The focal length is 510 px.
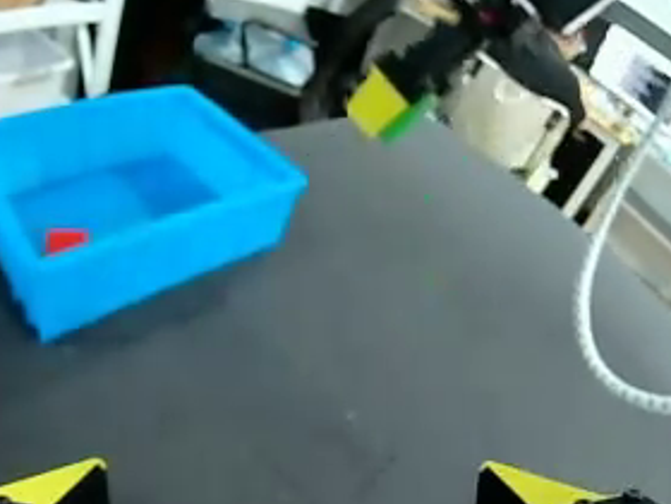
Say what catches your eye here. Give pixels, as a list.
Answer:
- red cube (61, 238)

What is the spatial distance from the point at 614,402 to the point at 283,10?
228.5 centimetres

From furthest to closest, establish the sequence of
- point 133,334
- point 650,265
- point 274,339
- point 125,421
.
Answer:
point 650,265, point 274,339, point 133,334, point 125,421

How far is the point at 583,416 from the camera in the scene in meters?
0.423

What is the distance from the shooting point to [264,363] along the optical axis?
0.335m

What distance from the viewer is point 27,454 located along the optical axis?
218 mm

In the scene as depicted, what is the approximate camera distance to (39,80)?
123.4 centimetres

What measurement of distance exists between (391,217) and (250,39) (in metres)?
1.510

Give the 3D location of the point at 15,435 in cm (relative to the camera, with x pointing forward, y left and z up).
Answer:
(22.3, 17.4, -9.9)

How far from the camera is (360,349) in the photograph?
15.00 inches

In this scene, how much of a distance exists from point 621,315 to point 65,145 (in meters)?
0.674

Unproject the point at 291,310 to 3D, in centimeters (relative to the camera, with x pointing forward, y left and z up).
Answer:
(38.4, 3.4, -4.5)

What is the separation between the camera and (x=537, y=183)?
199.9 cm

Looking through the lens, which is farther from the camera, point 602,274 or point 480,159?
point 480,159

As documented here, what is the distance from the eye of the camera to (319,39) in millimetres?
2106

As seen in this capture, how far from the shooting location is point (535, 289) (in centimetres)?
55.9

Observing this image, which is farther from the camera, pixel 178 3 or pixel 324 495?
pixel 178 3

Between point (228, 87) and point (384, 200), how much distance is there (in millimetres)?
801
